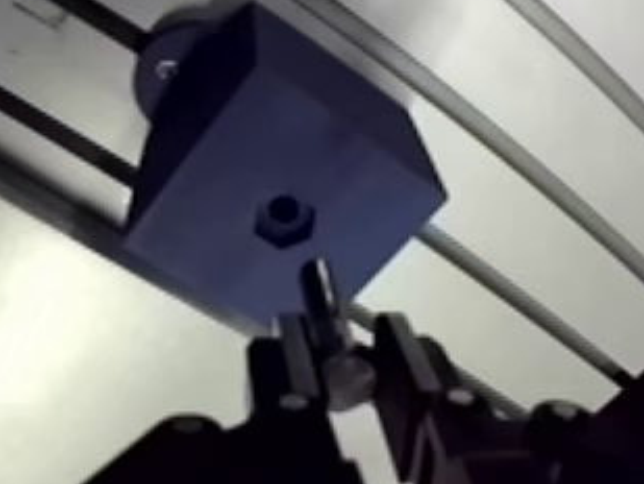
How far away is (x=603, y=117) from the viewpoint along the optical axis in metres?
0.317

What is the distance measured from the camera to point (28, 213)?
0.997 ft

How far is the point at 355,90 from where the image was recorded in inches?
10.73

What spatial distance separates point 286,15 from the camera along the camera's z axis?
11.14 inches

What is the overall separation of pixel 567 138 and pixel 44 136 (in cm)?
21.2

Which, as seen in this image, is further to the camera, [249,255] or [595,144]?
[595,144]

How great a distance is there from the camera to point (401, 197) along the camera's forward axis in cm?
24.7

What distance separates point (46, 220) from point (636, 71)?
24.8cm

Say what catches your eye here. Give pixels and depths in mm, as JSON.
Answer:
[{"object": "blue-grey block", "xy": [259, 159], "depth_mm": 235}]

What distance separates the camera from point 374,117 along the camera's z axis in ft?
0.846

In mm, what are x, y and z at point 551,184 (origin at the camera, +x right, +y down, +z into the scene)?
(101, -25, 341)

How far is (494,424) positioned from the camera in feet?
0.441

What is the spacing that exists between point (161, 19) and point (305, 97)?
83 mm

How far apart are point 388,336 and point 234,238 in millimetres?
91

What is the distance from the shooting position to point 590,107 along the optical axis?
314 millimetres

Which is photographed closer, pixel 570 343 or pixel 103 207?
pixel 103 207

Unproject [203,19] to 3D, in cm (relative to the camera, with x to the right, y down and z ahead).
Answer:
(-4.1, -8.0, 27.9)
